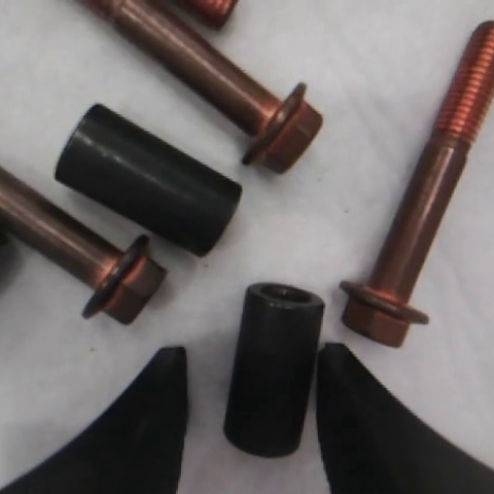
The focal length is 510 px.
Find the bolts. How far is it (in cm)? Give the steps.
Location: (418, 206)
Opposite edges: (373, 340), (464, 49)
Size in pixels = √((464 − 373)² + (340 − 49)²) = 305 px
Real size ≈ 6.7 cm
Distance = focal length × real size / size in pixels = 510 × 6.7 / 305 = 11.2 cm
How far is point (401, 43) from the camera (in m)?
0.111
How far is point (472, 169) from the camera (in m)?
0.119
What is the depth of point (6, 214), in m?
0.098
